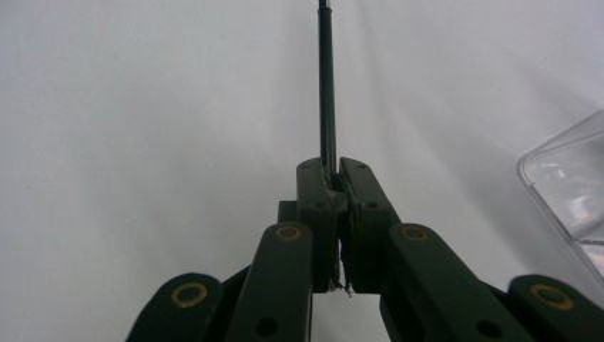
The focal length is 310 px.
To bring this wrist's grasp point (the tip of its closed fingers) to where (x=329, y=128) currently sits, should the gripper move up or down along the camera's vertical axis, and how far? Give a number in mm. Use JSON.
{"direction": "up", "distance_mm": 24}

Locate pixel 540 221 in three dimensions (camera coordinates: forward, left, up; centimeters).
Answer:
(14.8, -11.6, -2.4)

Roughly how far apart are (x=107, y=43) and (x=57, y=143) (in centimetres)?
6.6

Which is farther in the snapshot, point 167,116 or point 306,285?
point 167,116

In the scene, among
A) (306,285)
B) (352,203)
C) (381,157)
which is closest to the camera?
(306,285)

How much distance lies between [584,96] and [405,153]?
0.313 ft

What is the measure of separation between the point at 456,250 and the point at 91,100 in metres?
0.22

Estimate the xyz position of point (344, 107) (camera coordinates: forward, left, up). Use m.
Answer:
(0.166, -0.023, 0.034)

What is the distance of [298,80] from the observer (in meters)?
0.17

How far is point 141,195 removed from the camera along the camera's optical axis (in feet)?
0.55

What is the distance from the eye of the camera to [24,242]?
0.554 ft

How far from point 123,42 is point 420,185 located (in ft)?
0.62

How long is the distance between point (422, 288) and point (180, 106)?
160 mm

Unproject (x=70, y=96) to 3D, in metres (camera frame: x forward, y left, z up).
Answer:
(0.182, 0.137, 0.045)

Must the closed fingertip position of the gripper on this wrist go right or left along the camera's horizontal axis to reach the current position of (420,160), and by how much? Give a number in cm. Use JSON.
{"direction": "right", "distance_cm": 5.2}

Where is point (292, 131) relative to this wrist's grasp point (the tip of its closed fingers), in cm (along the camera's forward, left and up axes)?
(5.4, 1.3, 3.0)

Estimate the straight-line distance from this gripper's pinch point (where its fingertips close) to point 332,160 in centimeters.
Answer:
1.3

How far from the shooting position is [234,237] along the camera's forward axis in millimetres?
159

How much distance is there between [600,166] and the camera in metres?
0.15

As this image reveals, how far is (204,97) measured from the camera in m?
0.17

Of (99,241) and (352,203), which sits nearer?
(352,203)

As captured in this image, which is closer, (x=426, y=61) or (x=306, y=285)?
(x=306, y=285)

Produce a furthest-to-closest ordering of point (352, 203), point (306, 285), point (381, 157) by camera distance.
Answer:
point (381, 157) > point (352, 203) > point (306, 285)

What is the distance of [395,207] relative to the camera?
0.507ft

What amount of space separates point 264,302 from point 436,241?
0.04 metres

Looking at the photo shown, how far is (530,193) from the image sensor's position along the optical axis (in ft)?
0.49

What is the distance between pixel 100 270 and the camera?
16.2 cm
